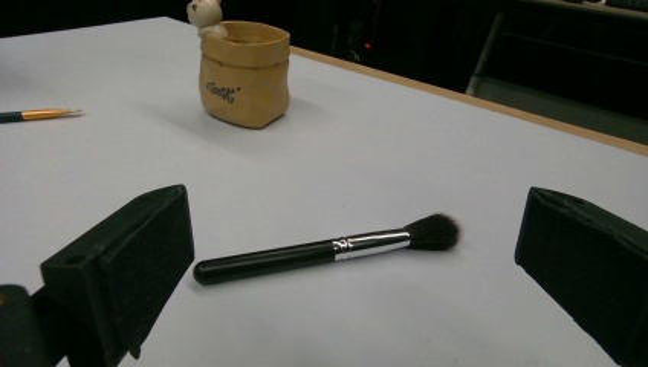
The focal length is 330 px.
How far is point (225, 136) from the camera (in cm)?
29.4
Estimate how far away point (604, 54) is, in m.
1.263
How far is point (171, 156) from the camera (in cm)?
26.2
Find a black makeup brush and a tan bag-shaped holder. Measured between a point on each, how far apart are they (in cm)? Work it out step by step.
Black makeup brush: at (430, 233), depth ~ 19.4 cm
Tan bag-shaped holder: at (243, 61), depth ~ 27.0 cm
Offset in the image plane ~ 18.0 cm
Depth offset = 27.0 - 19.4 = 7.6 cm
Distance = sqrt(offset in the image plane**2 + depth offset**2) = sqrt(18.0**2 + 7.6**2) = 19.5 cm
